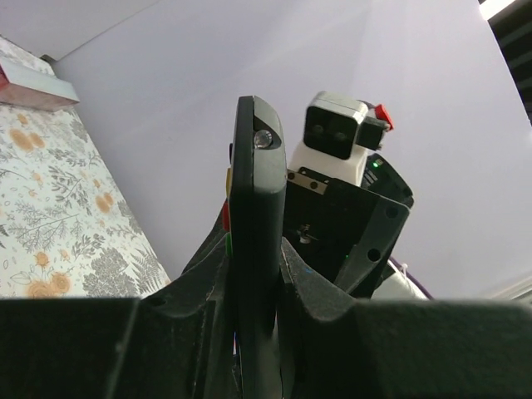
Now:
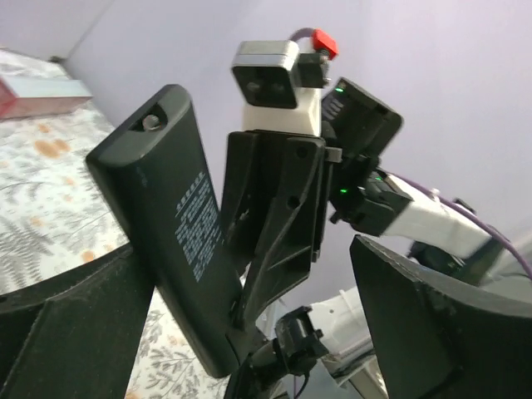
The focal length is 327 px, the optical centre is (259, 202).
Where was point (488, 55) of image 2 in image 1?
[439, 149]
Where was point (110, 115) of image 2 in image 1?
[88, 124]
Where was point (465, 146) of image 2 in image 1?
[414, 222]
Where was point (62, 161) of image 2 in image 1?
[34, 156]
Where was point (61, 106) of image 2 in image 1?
[45, 103]
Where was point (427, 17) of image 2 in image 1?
[396, 106]
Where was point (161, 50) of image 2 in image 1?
[156, 76]
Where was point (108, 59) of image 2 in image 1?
[101, 71]
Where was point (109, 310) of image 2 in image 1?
on the gripper
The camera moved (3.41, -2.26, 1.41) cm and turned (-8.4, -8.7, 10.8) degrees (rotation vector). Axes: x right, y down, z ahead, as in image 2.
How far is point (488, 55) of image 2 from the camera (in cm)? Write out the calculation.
Same point in image 1: (439, 149)
Lens distortion: small
Without the rotation = (439, 149) rotated by (8.4, 8.7, -10.8) degrees = (500, 46)
Parallax in x = 500 - 488 = 12 px
Pixels from centre = 500 - 259 = 241 px
Depth = (focal length * move right - pixels from centre * move ahead) / parallax = (327 * 3.41 - 241 * 1.41) / 12 = (1115.07 - 339.81) / 12 = 775.26 / 12 = 64.6 cm
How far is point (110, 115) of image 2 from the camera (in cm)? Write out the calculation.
Same point in image 1: (88, 124)
Lens distortion: small
Without the rotation = (88, 124) rotated by (8.4, 8.7, -10.8) degrees = (126, 107)
Parallax in x = 126 - 110 = 16 px
Pixels from centre = 126 - 259 = -133 px
Depth = (focal length * move right - pixels from centre * move ahead) / parallax = (327 * 3.41 - (-133) * 1.41) / 16 = (1115.07 - (-187.53)) / 16 = 1302.6 / 16 = 81.4 cm
